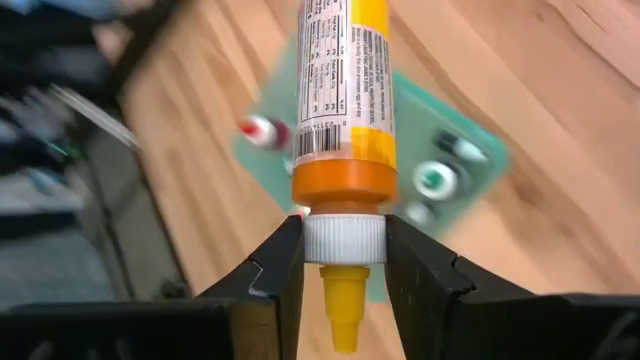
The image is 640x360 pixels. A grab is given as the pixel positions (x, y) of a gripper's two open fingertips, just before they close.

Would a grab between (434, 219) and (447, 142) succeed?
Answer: Yes

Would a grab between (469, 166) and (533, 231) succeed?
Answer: No

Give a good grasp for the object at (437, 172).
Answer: [[440, 210], [445, 153]]

